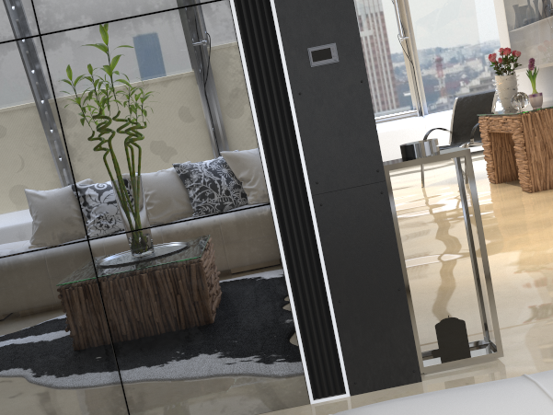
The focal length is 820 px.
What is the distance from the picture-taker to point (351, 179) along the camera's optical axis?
3122 mm

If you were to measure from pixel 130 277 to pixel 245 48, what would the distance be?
974 mm

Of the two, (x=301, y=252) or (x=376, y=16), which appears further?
(x=376, y=16)

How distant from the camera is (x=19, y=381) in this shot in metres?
3.18

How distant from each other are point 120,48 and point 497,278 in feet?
8.58

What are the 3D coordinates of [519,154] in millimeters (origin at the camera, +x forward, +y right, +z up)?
(7658, 2287, 501)

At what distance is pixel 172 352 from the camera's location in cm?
318

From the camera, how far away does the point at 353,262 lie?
10.3 feet

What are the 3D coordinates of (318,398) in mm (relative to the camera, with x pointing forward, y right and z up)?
(3216, 168, -761)

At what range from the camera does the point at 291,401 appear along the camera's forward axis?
321 cm

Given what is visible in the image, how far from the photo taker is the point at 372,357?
10.5 feet

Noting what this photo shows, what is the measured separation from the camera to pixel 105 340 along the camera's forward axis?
3.17m

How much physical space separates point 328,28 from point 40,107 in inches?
43.7

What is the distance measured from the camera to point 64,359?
10.4 ft

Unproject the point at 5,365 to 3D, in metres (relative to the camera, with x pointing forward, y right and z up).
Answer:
(3.17, -1.05, -0.61)

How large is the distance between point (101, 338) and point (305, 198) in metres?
0.96

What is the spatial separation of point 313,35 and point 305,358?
1.24m

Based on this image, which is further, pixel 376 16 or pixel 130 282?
pixel 376 16

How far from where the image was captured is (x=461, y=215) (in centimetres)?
319

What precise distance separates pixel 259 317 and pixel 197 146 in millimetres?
703

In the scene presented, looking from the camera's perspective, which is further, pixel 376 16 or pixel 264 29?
pixel 376 16
